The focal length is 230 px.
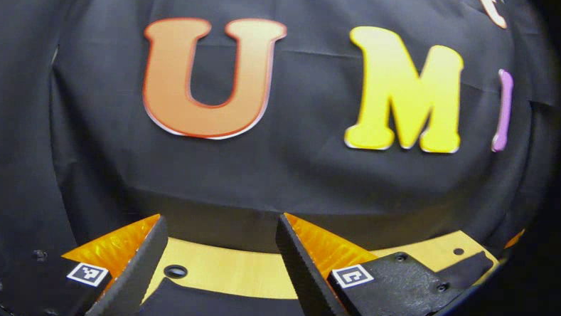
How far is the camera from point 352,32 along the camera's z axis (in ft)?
1.399

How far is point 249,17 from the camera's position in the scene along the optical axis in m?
0.410

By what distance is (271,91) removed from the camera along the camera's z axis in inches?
17.87

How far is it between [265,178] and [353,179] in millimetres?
203

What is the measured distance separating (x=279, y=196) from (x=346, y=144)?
7.87 inches

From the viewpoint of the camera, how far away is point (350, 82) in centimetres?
45.7

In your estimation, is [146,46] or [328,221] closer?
[146,46]

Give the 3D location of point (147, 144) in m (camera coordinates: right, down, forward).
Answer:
(-0.306, -0.030, 0.462)

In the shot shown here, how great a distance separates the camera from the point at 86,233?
0.542 meters

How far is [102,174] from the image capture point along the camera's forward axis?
0.484m

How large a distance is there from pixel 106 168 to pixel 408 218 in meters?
0.854

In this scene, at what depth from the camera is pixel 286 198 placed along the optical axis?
20.55 inches

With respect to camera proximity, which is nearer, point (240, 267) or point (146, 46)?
point (146, 46)

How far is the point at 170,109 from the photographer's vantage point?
0.447 m

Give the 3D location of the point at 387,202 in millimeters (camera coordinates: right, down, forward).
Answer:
(276, 134, 529)

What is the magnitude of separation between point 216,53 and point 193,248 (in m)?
0.569

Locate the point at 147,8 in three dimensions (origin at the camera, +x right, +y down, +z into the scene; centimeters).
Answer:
(-32.1, -43.1, 38.7)

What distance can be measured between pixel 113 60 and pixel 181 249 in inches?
23.36

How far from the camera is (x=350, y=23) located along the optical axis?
0.423 metres

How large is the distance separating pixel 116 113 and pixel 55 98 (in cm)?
22.6
